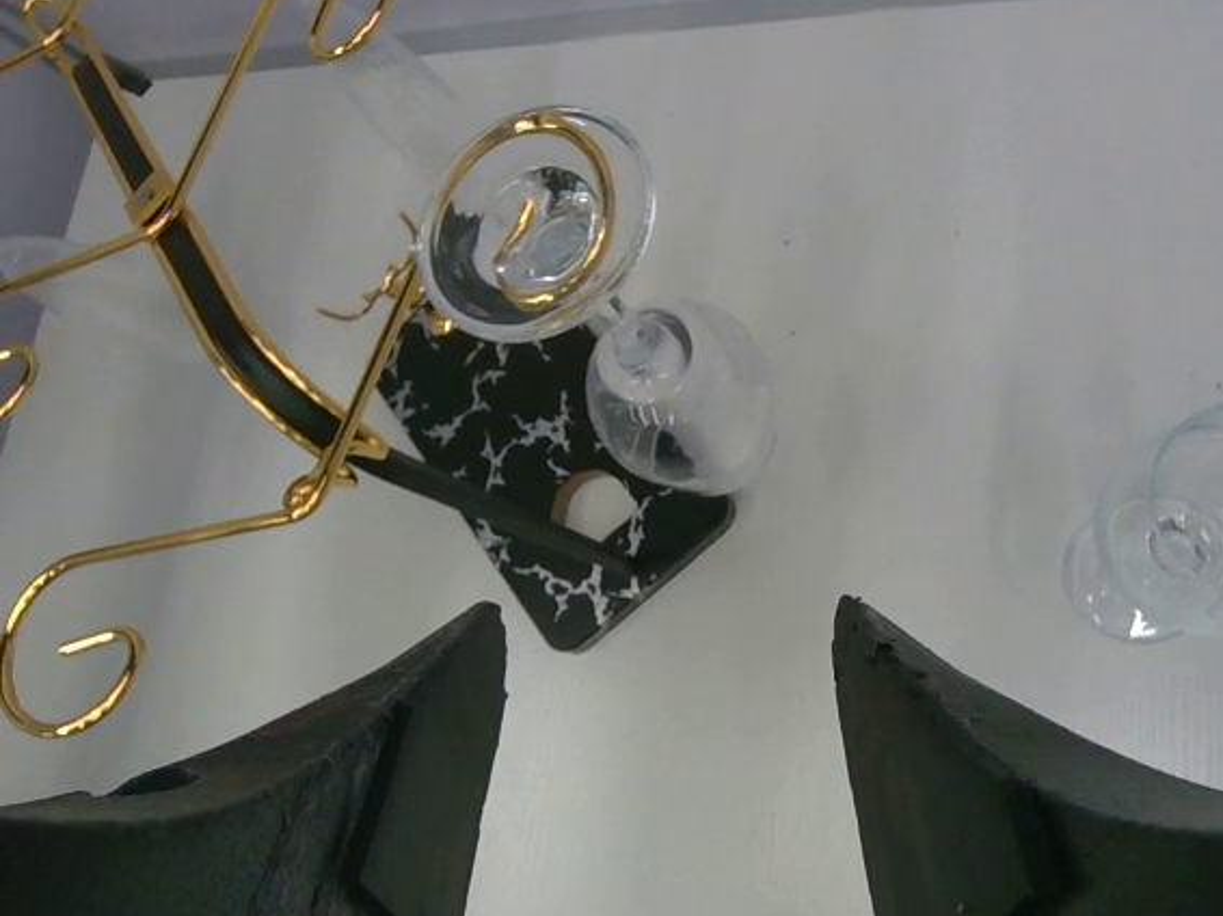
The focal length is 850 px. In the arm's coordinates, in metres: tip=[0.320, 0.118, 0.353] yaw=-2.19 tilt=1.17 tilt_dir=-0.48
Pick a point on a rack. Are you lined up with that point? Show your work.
Rack: at (195, 245)
Going straight down, the gripper lands at: (866, 706)
Offset right in the picture ≈ -0.198 m
Offset up in the picture ≈ 0.146 m
Picture right, in the arm's axes = (cos(yaw), sin(yaw)) = (cos(-2.19), sin(-2.19)) = (-0.580, -0.814)
Picture up, in the arm's axes = (-sin(yaw), cos(yaw)) = (0.814, -0.580)
Move = offset right · picture right + offset up · picture up = -0.198 · (-0.580, -0.814) + 0.146 · (0.814, -0.580) = (0.234, 0.076) m
New position = tip + move = (0.320, 0.118) + (0.234, 0.076) = (0.554, 0.194) m
Length of the move = √(0.234² + 0.076²) = 0.246 m
Lined up (within 0.02 m)? 0.246 ≥ 0.02, so no
